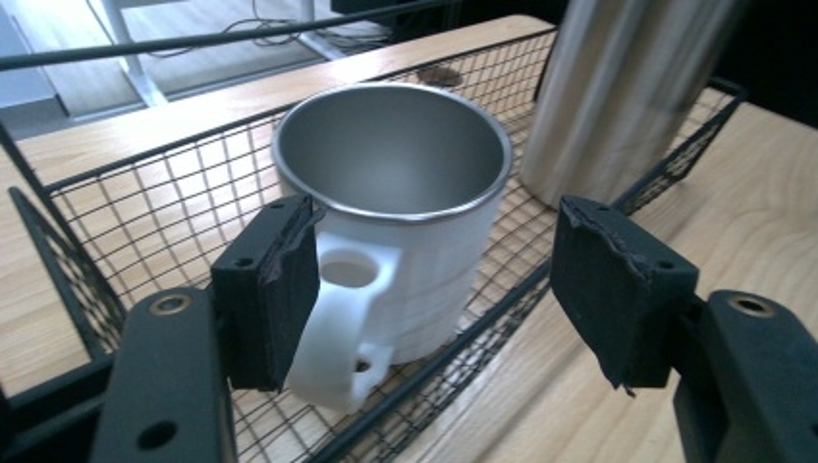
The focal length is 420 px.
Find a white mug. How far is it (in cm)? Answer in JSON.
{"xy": [394, 220], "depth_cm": 12.3}
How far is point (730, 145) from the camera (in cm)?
37.7
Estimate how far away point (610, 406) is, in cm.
19.5
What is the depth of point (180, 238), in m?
0.245
